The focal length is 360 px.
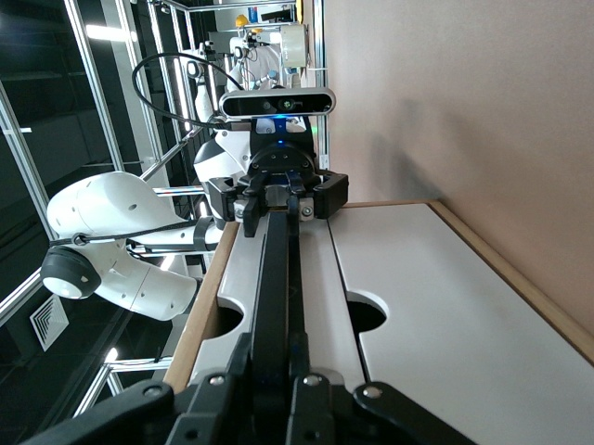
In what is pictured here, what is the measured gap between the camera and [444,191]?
0.338 m

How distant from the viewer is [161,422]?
0.344 ft

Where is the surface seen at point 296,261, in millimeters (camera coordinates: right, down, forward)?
(-2, 23, 216)

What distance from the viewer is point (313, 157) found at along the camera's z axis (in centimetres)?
36.5

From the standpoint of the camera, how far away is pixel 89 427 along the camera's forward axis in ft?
0.311

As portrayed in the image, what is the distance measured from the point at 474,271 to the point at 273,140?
22.0cm

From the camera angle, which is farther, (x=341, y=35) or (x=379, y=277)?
(x=341, y=35)

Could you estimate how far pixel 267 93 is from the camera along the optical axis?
1.099 ft

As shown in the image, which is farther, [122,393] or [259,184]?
[259,184]

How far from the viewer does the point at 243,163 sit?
445mm

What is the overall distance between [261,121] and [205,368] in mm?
252

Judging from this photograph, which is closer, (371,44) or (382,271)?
(382,271)

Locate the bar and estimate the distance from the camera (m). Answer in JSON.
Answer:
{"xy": [276, 269], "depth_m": 0.186}

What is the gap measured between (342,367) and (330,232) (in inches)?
5.67

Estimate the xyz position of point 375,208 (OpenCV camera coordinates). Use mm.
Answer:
(71, -15, 338)

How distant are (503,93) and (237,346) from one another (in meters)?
0.226

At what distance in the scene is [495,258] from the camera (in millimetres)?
242

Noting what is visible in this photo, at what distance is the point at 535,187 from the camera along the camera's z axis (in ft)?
0.685
